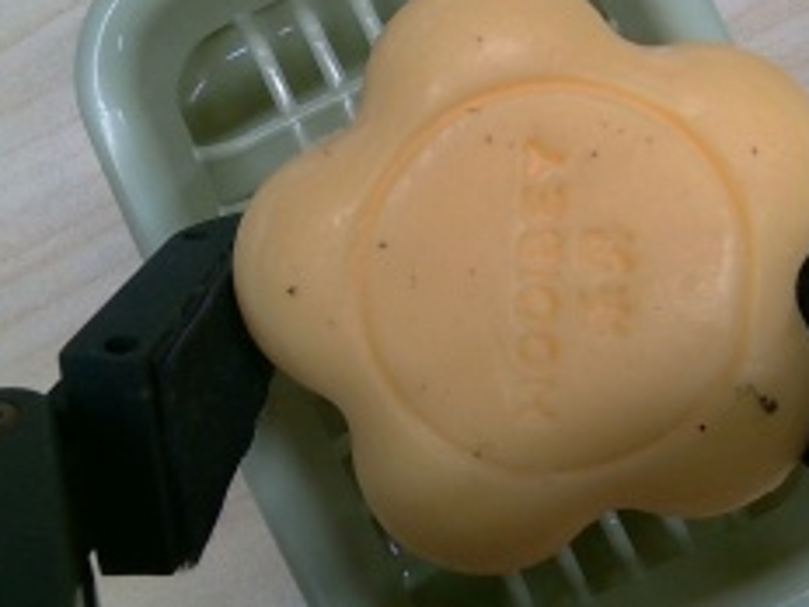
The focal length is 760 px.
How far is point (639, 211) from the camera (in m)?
0.074
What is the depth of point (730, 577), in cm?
10.3
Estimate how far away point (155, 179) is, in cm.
10.3
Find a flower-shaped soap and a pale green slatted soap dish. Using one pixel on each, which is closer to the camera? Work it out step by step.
Flower-shaped soap: at (521, 252), depth ≈ 7.4 cm
Pale green slatted soap dish: at (238, 15), depth ≈ 11.4 cm
Depths: 7.4 < 11.4
Answer: flower-shaped soap
